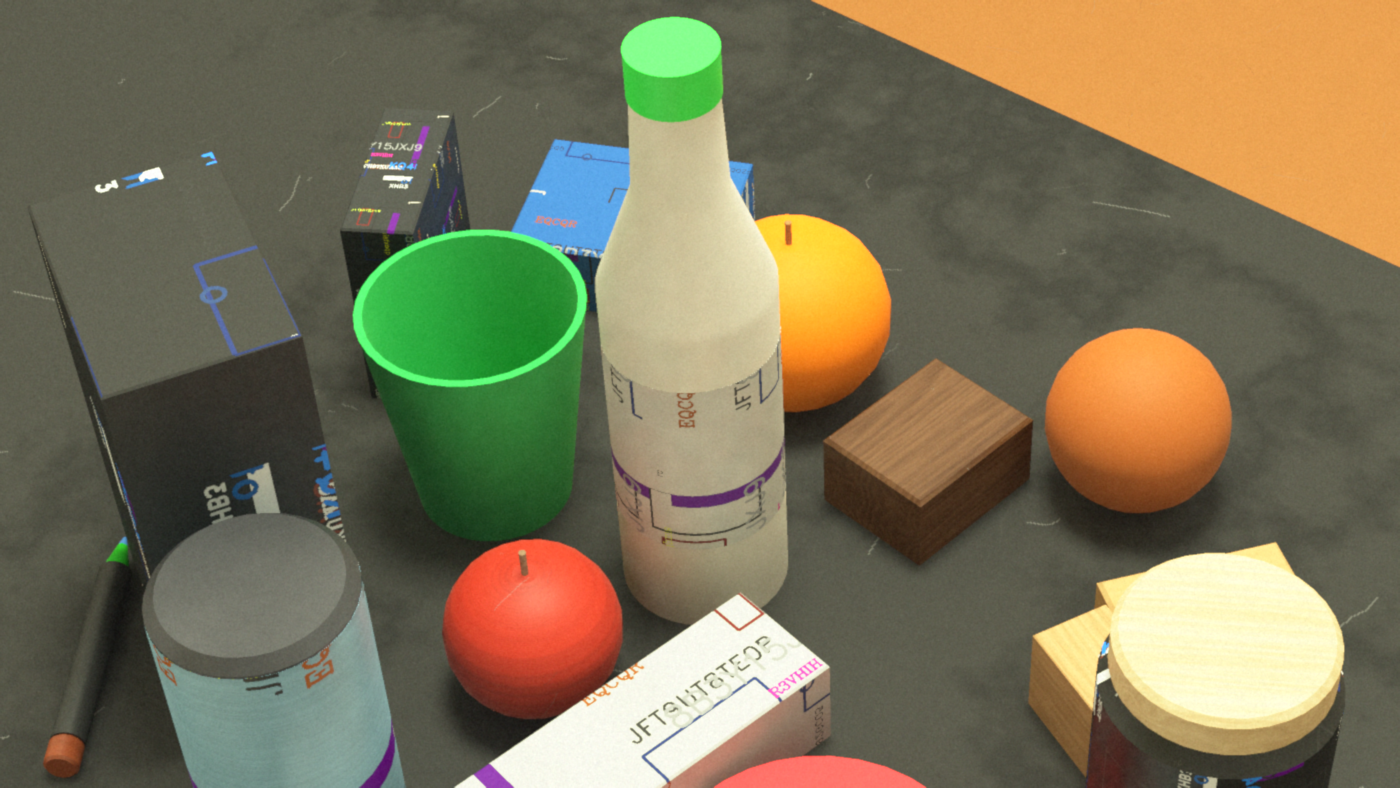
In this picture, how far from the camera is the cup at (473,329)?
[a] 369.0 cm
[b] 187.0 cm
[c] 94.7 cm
[c]
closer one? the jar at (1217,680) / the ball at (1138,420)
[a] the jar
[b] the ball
[a]
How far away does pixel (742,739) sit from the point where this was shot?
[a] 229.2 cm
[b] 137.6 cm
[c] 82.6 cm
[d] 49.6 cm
[c]
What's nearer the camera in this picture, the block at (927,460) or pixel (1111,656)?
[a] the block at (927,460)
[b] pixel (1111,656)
[b]
